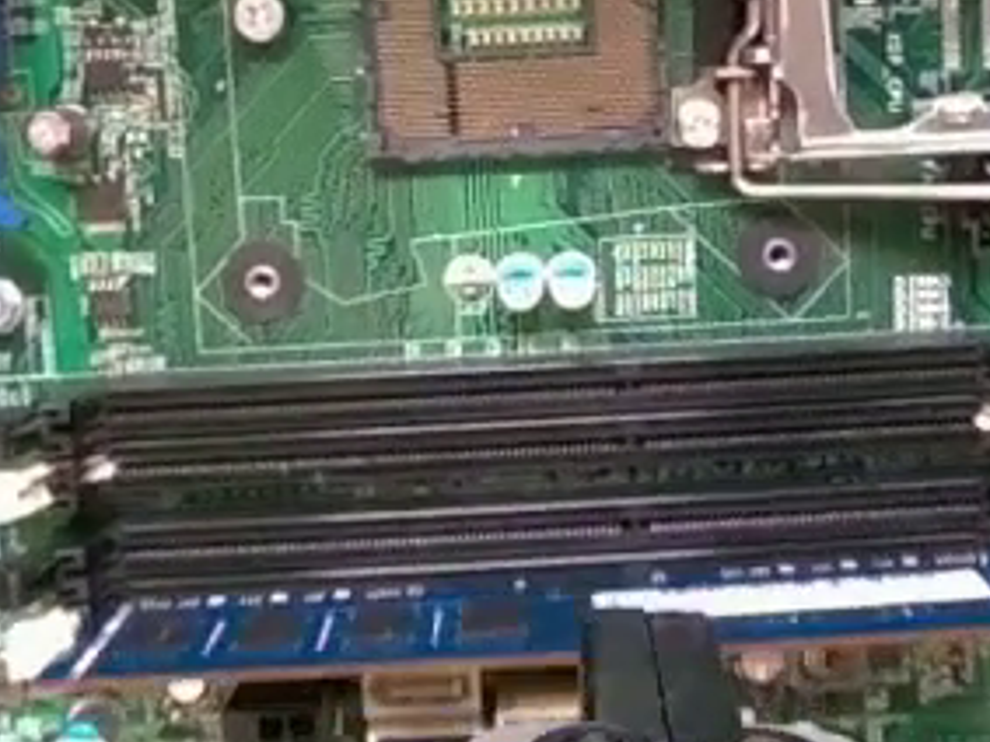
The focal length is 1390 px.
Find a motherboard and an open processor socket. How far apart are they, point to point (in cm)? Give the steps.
Motherboard: at (232, 173), depth ~ 19.9 cm
Open processor socket: at (512, 15), depth ~ 19.6 cm
Difference in the image plane ~ 4.6 cm
Depth difference = 19.9 - 19.6 = 0.3 cm
Straight-line distance = sqrt(difference in the image plane**2 + depth difference**2) = sqrt(4.6**2 + 0.3**2) = 4.6 cm
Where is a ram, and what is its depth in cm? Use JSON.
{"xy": [477, 635], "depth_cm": 18.5}
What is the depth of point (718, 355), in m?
0.20
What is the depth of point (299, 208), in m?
0.20
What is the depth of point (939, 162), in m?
0.20
